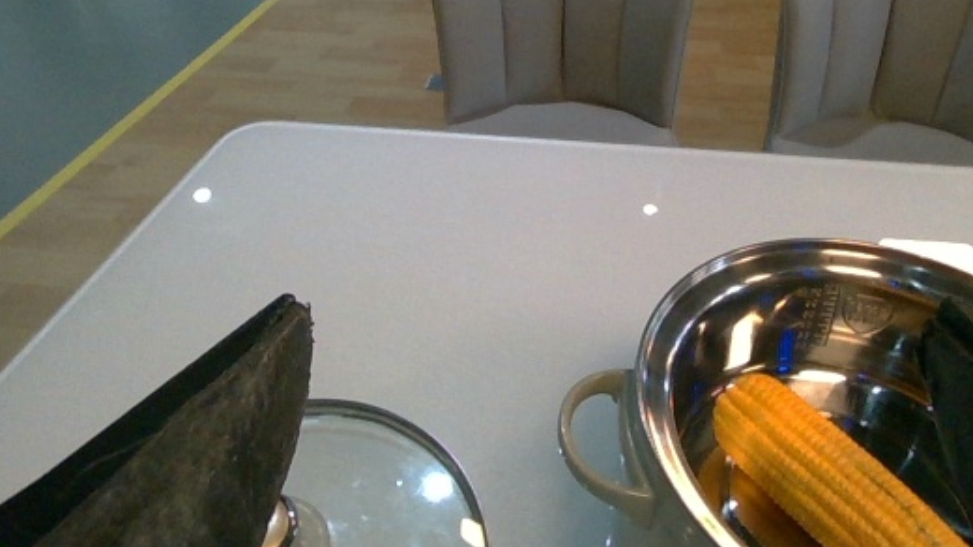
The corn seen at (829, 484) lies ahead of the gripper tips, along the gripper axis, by 162 mm.
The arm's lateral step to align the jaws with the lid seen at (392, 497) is 101 mm left.
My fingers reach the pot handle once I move 31 mm right, 220 mm down and 131 mm forward.
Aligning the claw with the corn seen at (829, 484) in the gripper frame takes 134 mm right and 252 mm down.
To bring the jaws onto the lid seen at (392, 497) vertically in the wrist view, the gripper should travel 336 mm down.
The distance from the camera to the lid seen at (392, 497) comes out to 457 mm.
